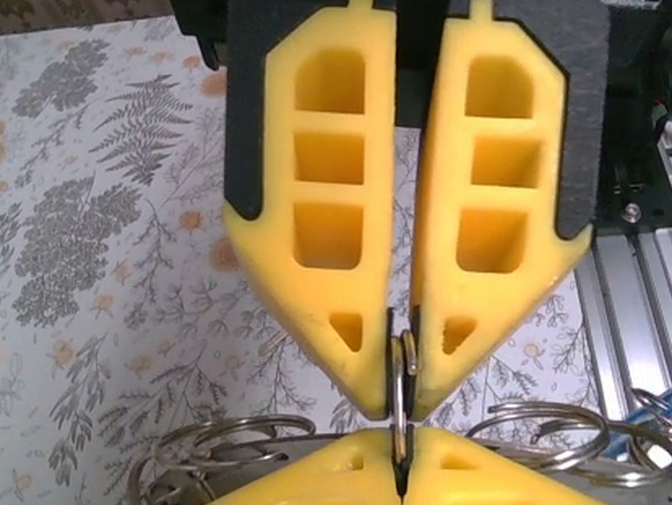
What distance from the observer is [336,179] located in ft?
0.347

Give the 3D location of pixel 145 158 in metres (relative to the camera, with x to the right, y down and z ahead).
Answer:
(-0.174, -0.087, 0.592)

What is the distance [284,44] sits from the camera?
9.8 centimetres

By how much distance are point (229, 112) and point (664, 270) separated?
0.405 metres

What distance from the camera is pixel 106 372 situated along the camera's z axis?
0.463m

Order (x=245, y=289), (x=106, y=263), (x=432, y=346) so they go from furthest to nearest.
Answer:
(x=106, y=263), (x=245, y=289), (x=432, y=346)

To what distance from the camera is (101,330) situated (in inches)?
19.11

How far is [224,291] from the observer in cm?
48.4

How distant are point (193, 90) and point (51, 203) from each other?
17.3cm

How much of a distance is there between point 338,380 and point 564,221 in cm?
4.2

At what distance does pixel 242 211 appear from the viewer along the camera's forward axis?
96mm

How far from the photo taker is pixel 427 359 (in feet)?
0.308

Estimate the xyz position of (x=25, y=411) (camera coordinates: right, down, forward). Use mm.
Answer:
(-214, 110, 457)

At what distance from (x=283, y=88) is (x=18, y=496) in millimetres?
416

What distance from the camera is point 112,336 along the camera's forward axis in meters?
0.480

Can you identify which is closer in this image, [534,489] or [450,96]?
[534,489]
